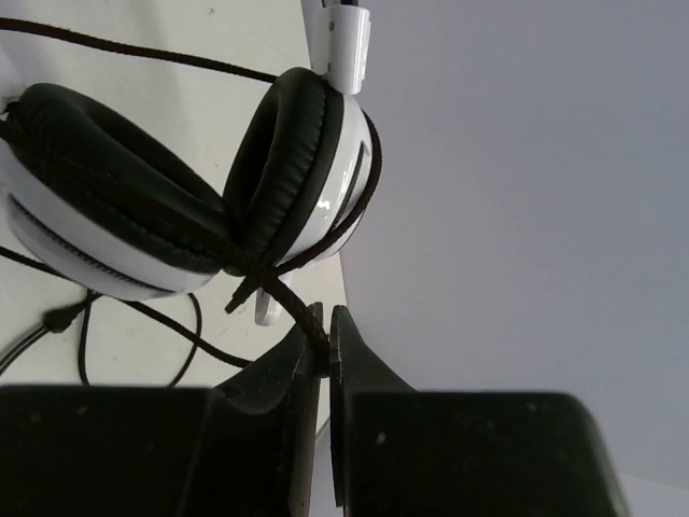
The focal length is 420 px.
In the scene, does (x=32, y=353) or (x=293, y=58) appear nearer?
(x=32, y=353)

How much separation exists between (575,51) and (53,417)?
53.9 centimetres

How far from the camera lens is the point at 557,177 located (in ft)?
1.63

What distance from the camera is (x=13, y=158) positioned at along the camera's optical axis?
0.15 metres

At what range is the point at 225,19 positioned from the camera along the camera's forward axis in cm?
43.8

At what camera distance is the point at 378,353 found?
75.4 centimetres

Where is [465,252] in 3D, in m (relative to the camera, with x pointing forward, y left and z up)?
(0.594, -0.170, 0.017)

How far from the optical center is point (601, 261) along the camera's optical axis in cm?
51.4

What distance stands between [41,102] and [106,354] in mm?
261

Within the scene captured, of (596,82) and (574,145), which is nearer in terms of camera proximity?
(596,82)

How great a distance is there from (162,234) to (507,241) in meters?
0.49

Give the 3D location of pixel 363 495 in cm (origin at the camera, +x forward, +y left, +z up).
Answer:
(2.9, -0.1, -1.6)

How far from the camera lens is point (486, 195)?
54.7 cm

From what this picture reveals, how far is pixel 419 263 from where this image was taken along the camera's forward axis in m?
0.64

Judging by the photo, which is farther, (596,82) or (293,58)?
(293,58)

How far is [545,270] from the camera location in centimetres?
55.1

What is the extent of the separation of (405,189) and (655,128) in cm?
29.0

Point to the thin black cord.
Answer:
(281, 292)
